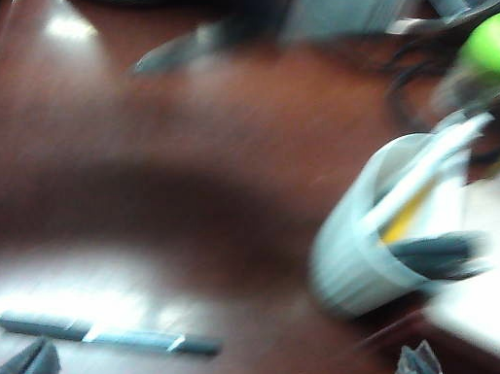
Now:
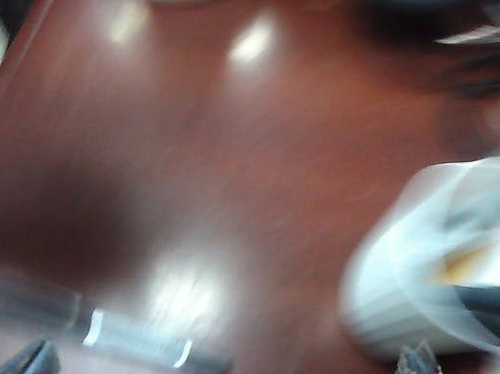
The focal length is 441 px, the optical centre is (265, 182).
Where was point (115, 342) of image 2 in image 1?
[112, 338]
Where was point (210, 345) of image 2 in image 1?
[199, 332]
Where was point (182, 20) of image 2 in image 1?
[137, 35]
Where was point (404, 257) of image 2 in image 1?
[358, 226]
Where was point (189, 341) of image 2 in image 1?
[179, 327]
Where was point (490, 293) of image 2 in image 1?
[430, 245]
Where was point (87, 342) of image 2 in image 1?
[86, 339]
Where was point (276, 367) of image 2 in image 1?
[261, 339]
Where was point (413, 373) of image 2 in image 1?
on the gripper
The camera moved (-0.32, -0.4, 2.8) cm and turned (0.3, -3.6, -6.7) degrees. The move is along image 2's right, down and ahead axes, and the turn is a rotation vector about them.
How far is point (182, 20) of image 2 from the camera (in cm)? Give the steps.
Match in image 1: (137, 35)
Lens distortion: small
With the camera's turn undone = (137, 35) rotated by (-0.3, 3.6, 6.7) degrees = (184, 28)
Shift in y = 28 - 20 = 8 px, too small to triangulate
Depth: about 37.2 cm
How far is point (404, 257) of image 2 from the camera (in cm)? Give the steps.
Match in image 1: (358, 226)
Lens distortion: small
With the camera's turn undone = (358, 226) rotated by (-0.3, 3.6, 6.7) degrees = (381, 241)
Shift in x = 381 - 404 = -23 px
Pixels from centre = 381 - 265 = 116 px
Depth = (focal length * move right - pixels from centre * move ahead) / shift = (441 * (-0.32) - 116 * 2.8) / (-23) = (-141.12 - 324.8) / (-23) = -465.92 / (-23) = 20.3 cm
